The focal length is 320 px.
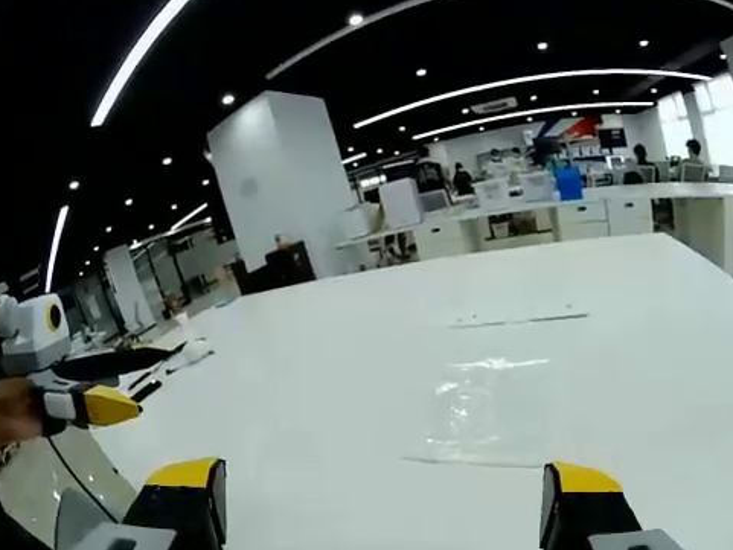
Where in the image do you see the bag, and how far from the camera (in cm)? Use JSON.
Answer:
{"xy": [494, 407], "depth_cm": 37.0}

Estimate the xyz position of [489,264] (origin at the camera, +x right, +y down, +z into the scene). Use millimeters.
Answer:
(403, -40, 1002)

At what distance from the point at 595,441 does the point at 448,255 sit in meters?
2.408

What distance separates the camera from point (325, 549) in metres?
0.228

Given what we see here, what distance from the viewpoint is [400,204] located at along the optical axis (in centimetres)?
271.8

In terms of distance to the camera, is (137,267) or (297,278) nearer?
(297,278)

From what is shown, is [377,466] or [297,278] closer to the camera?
[377,466]

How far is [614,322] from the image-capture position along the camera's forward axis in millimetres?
447

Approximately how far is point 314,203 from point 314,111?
1.191 metres

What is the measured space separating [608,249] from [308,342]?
95.7 cm

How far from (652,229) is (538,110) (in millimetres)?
4862

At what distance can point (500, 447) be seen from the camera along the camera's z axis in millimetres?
301

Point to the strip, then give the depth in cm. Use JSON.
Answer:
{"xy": [520, 320], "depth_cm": 57.7}

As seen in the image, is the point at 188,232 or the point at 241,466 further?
the point at 188,232

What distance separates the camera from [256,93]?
294.8 cm

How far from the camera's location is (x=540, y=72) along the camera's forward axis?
4.095 metres

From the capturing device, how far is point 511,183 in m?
2.473

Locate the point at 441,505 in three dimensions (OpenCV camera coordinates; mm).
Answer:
(72, 225, 252)

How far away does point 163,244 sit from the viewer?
5512 millimetres
